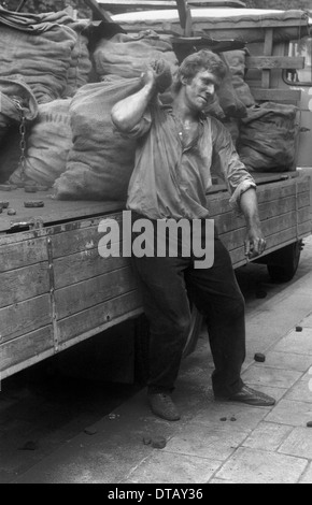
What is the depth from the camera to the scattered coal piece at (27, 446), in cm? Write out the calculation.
Edges: (20, 446), (37, 446)
Real size across the view: about 8.8 cm
Size in pixels = 37 - 20 = 17 px
Focal length: about 860 px
Depth = focal length * real size / size in pixels = 860 * 8.8 / 17 = 445.2 cm
